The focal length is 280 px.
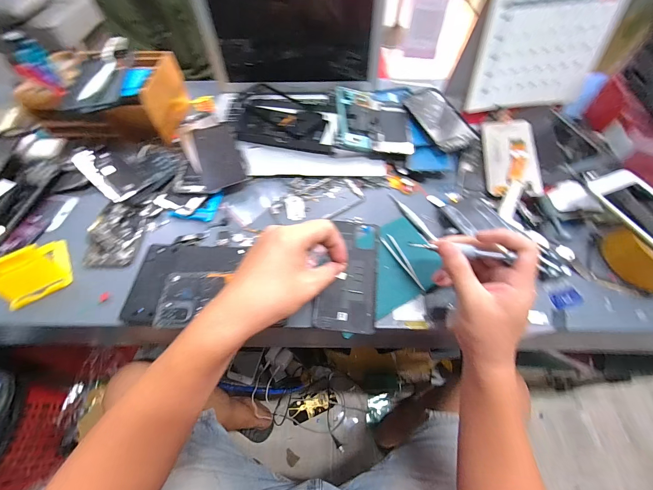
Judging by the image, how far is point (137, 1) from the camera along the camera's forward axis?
0.778 metres

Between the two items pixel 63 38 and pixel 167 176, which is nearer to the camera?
pixel 167 176

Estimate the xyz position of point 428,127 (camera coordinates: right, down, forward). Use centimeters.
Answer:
(17.8, -20.4, 49.5)

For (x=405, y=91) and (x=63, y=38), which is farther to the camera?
(x=63, y=38)

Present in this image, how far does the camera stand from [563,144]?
464 millimetres

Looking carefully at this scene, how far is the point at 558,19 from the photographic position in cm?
42.8

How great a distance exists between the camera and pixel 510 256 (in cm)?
28.7

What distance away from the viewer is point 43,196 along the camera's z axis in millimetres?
451

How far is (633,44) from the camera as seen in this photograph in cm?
50.2

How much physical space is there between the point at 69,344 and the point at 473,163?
1122 mm

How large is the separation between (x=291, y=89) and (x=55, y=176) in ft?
1.426

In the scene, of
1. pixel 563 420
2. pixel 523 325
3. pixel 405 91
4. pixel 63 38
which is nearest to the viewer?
pixel 523 325

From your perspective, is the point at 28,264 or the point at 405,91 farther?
the point at 405,91

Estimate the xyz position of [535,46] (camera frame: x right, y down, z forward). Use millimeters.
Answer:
(332, -315, 452)

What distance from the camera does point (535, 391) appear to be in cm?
96.1

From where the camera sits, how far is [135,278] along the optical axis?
1.259 ft

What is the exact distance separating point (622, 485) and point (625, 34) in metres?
1.143

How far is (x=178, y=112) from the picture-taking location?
0.556 meters

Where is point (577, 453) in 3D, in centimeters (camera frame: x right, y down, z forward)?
(75.7, 63.1, 85.9)

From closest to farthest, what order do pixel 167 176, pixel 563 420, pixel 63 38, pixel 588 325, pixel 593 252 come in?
pixel 588 325 → pixel 593 252 → pixel 167 176 → pixel 563 420 → pixel 63 38

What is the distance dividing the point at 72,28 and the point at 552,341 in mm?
2850

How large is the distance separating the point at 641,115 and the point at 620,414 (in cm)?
99.4

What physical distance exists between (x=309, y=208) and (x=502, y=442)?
1.221 feet
